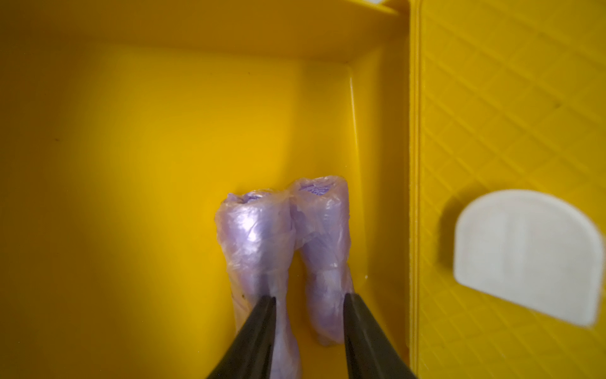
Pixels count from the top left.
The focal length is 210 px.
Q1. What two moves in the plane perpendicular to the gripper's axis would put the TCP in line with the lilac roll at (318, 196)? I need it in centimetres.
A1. 0.7 cm right and 3.2 cm up

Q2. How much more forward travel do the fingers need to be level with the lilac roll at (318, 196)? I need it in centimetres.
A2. approx. 3.9 cm

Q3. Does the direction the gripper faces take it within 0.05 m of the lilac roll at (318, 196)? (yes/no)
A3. yes

